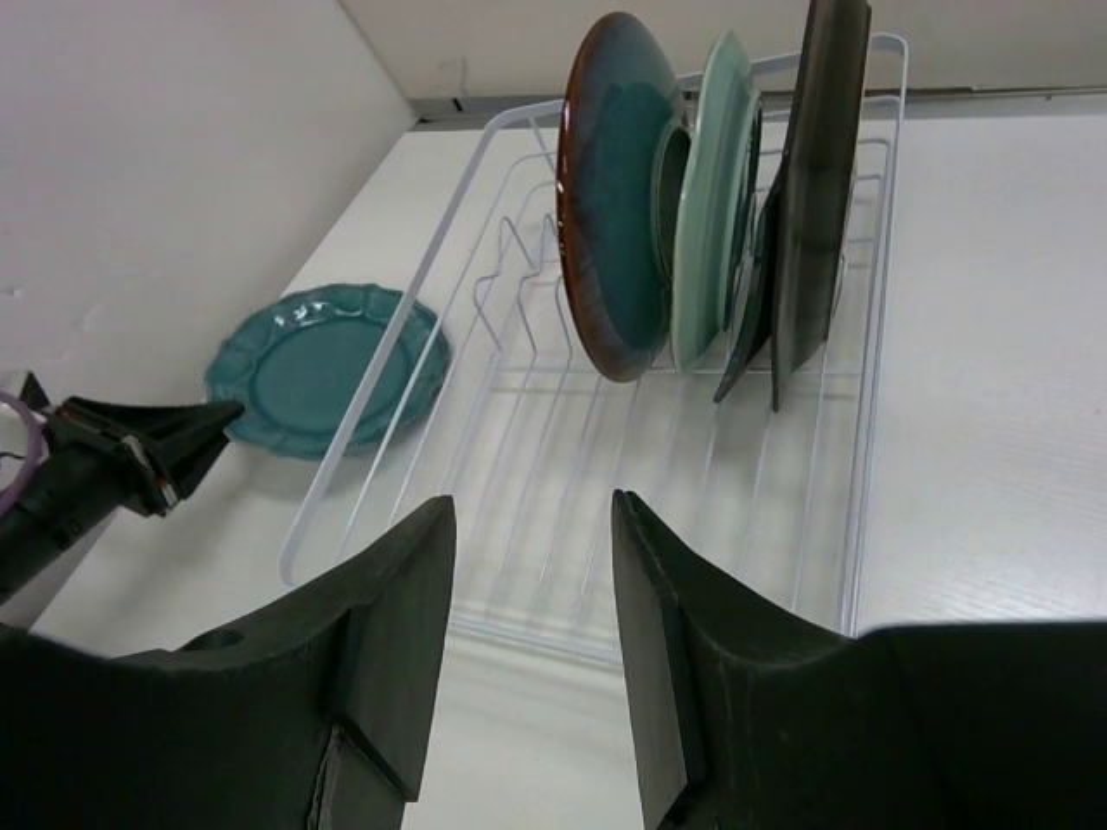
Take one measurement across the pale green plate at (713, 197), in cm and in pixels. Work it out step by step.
True size ≈ 17.1 cm
Edge pixels: (685, 368), (740, 42)
Size in the image = √((740 - 685)² + (368 - 42)²) = 331 px
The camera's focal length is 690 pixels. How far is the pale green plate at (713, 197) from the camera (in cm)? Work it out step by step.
Depth = focal length · true size / size in the image = 690 · 17.1 / 331 = 35.6 cm
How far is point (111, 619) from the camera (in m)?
0.588
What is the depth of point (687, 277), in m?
0.334
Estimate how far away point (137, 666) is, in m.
0.042
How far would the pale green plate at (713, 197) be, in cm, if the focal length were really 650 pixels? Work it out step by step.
Depth = focal length · true size / size in the image = 650 · 17.1 / 331 = 33.6 cm
